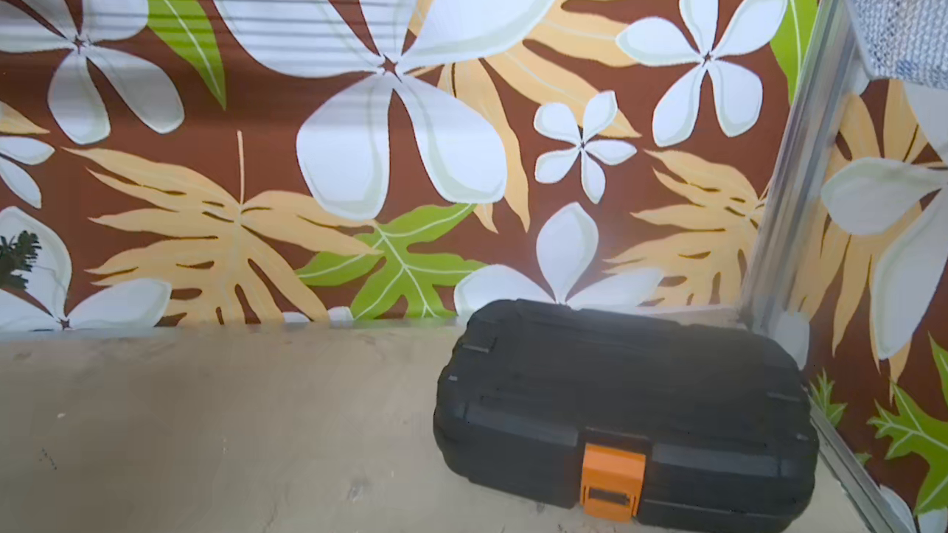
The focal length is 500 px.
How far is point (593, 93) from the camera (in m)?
0.442
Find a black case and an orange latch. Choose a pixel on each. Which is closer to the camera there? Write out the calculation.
Black case: pixel (554, 377), depth ≈ 33.5 cm
Orange latch: pixel (613, 469), depth ≈ 29.5 cm
Comparison: 29.5 < 33.5
Closer: orange latch
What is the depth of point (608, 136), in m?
0.463
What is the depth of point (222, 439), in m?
0.371
